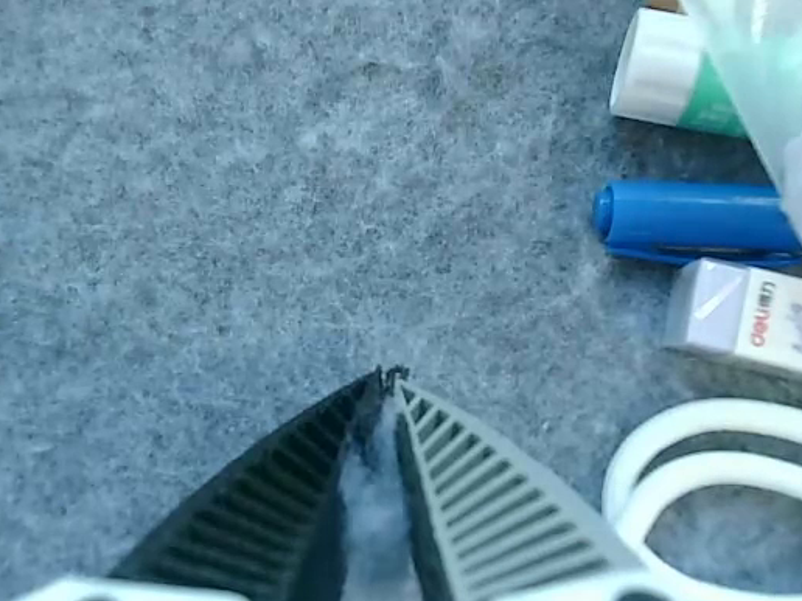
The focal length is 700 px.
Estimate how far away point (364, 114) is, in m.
0.14
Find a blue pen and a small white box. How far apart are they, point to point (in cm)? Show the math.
Blue pen: pixel (697, 221), depth ≈ 13.0 cm
Small white box: pixel (795, 334), depth ≈ 12.3 cm
Difference across the image ≈ 2.5 cm
Depth difference = 13.0 − 12.3 = 0.7 cm
Straight-line distance = √(difference across the image² + depth difference²) = √(2.5² + 0.7²) = 2.6 cm
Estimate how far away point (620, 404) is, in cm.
13.2
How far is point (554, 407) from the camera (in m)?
0.13
